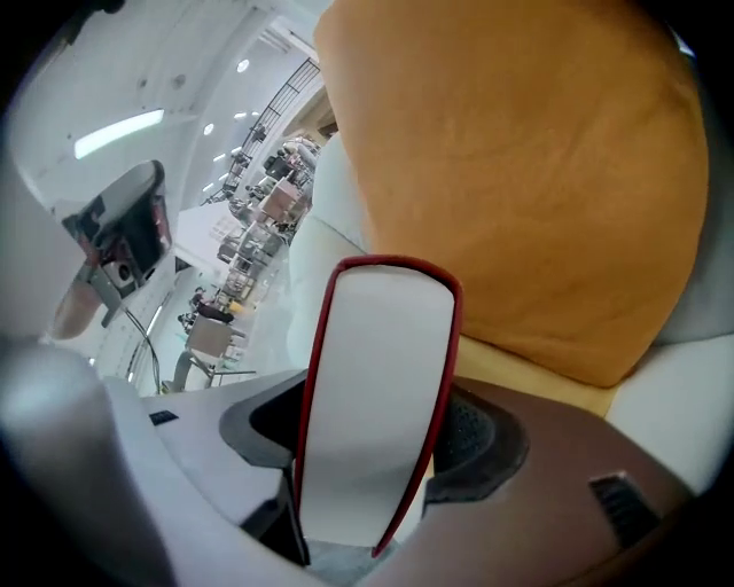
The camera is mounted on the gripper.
The depth of the book @ (374, 391) is 0.06 m.
The depth of pixel (258, 222) is 3.49 m.
The depth of pixel (244, 250) is 3.80 m.
The depth of pixel (419, 343) is 0.06 m.
The depth of pixel (263, 244) is 3.63 m.
The depth of pixel (335, 150) is 0.28 m.
